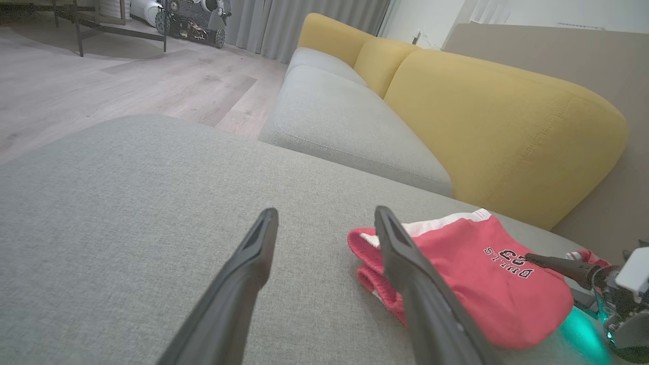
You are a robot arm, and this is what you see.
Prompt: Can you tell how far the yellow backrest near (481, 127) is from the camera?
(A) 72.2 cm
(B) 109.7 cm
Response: A

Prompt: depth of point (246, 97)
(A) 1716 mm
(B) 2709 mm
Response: A

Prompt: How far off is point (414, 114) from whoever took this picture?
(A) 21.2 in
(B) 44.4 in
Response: B

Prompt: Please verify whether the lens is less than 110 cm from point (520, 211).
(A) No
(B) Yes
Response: B

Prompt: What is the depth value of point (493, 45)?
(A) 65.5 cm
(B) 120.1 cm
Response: B

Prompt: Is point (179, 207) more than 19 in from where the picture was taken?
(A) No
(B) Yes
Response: A

